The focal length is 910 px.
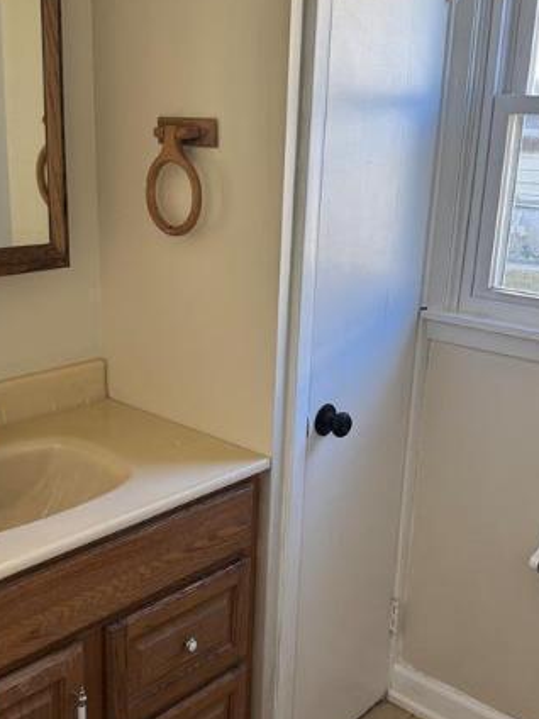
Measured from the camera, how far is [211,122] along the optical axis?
1754 millimetres

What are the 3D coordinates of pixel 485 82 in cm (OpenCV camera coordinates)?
(46, -59, 201)

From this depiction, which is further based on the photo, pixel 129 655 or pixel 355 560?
pixel 355 560

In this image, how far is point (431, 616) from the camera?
7.59 ft

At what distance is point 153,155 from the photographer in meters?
1.86

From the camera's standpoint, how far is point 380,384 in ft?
6.81

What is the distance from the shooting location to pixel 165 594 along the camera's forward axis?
5.54ft

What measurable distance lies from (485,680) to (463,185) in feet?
3.93

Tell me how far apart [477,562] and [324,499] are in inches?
18.6

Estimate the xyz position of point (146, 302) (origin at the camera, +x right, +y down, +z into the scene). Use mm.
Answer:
(-269, -123, 1979)

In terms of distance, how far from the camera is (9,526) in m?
1.75

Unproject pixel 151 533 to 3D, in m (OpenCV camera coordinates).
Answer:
(-0.21, 0.31, 1.61)

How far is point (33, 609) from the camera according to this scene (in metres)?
1.44

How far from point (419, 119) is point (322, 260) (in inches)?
16.5

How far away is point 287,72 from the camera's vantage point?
163cm

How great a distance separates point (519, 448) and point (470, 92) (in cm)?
79

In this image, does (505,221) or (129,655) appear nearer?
(129,655)

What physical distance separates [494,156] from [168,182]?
2.37 feet

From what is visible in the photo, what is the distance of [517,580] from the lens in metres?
2.14

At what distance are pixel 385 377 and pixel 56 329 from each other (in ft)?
2.46
